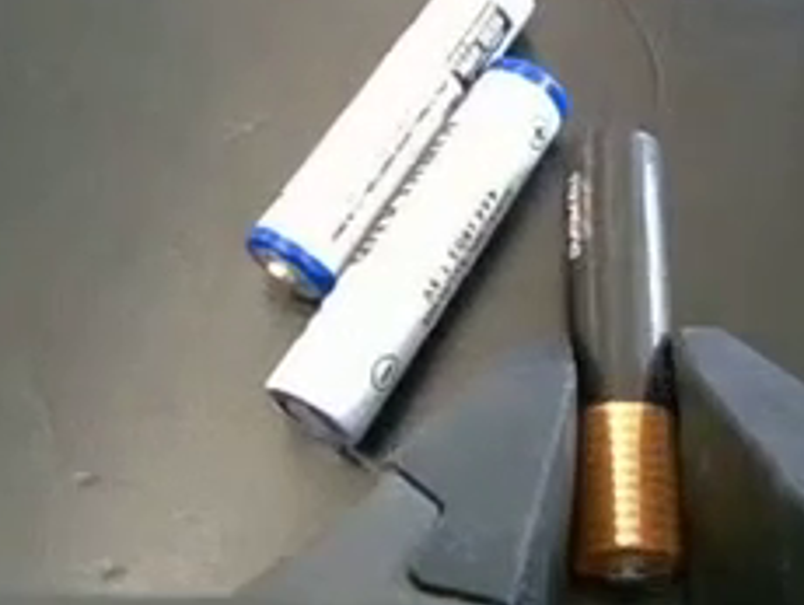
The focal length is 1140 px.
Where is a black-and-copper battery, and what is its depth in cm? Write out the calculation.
Pixel: (616, 183)
Edges: (617, 127), (628, 581)
Apparent size = √((628 - 617)² + (581 - 127)²) = 454 px
Physical size ≈ 4.1 cm
Distance from the camera = focal length · physical size / apparent size = 1140 · 4.1 / 454 = 10.3 cm
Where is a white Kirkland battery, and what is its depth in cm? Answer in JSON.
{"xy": [358, 340], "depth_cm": 8.9}
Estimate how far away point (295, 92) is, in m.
0.113
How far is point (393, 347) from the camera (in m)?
0.090
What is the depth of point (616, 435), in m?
0.092
